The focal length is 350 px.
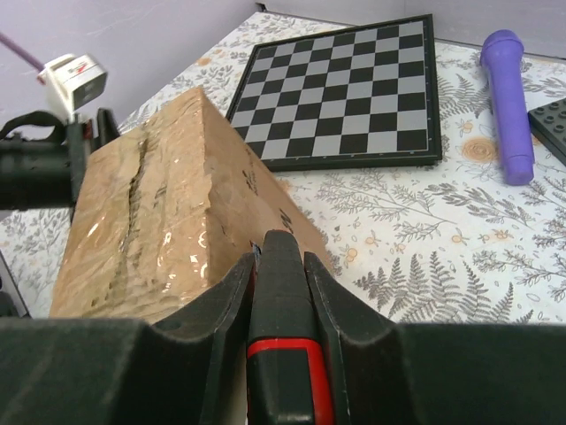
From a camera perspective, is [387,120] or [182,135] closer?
[182,135]

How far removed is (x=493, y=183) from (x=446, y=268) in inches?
4.68

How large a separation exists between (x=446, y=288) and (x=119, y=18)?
0.713 meters

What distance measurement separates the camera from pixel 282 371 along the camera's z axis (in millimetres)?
71

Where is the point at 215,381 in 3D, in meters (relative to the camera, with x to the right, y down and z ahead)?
(-0.012, 0.030, 0.063)

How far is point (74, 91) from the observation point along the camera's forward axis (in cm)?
30.2

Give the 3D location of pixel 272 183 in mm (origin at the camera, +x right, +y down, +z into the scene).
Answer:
(-8, -25, 270)

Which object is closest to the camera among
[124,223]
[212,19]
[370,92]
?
[124,223]

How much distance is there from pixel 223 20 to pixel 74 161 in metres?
0.660

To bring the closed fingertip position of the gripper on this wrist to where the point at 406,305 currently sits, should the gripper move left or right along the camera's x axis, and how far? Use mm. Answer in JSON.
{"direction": "right", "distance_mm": 121}

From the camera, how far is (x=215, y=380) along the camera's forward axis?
6.3 cm

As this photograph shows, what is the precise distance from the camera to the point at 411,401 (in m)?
0.035

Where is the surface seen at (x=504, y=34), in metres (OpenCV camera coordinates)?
(0.285, -0.234, 0.442)

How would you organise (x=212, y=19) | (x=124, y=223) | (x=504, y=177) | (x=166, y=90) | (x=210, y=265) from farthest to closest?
(x=212, y=19) > (x=166, y=90) > (x=504, y=177) > (x=124, y=223) > (x=210, y=265)

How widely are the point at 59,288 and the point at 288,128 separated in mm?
376

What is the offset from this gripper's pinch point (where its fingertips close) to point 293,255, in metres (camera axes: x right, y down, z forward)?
(0.005, -0.004, -0.014)

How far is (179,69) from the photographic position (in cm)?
77.3

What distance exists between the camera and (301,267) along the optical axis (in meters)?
0.122

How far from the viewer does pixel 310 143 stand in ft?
1.537

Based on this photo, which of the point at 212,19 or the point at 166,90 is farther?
the point at 212,19

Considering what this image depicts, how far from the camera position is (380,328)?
0.239 ft

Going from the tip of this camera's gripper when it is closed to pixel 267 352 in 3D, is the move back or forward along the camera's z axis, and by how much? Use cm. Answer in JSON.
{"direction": "back", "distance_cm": 7.3}

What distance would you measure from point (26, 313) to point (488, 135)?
2.143 feet

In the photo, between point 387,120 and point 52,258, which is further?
point 52,258

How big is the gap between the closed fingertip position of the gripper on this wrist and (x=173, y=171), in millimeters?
85

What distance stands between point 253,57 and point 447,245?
1.599 ft

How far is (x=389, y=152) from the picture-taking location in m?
0.421
